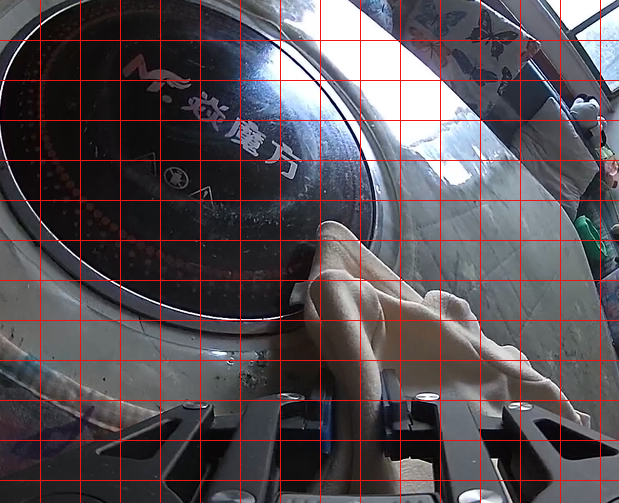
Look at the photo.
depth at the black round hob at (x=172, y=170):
17.9 cm
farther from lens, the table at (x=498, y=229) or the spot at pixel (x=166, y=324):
the table at (x=498, y=229)
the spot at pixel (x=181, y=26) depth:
23.1 cm
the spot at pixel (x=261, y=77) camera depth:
25.5 cm
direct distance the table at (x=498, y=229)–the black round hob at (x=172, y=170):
31.2 cm
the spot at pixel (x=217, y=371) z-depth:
14.4 cm
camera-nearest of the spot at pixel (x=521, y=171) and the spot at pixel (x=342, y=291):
the spot at pixel (x=342, y=291)
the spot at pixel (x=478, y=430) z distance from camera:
8.3 cm
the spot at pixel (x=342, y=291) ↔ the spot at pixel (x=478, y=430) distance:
8.7 cm
